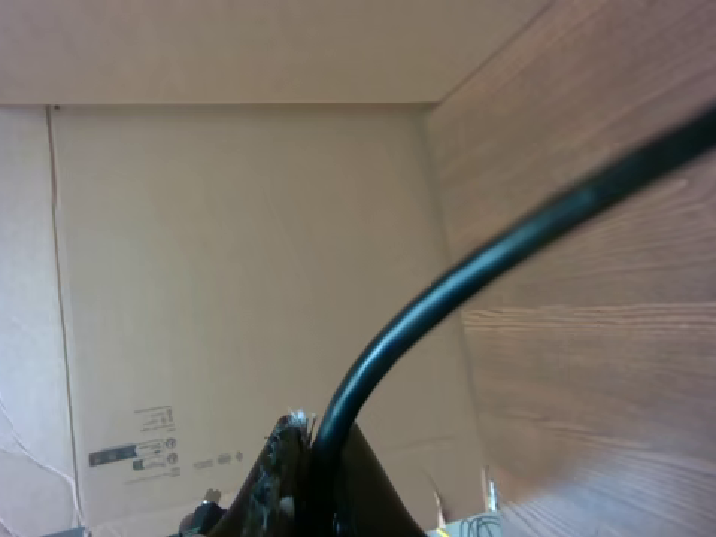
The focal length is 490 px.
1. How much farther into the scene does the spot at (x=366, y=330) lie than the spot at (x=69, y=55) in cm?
31.0 centimeters
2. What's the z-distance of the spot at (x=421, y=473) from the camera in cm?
86.5 centimeters
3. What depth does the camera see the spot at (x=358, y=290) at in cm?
89.9 centimeters
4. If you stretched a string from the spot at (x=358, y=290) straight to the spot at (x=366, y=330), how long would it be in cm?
7.5 centimeters
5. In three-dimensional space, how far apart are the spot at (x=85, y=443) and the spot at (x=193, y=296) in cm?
28.5 centimeters
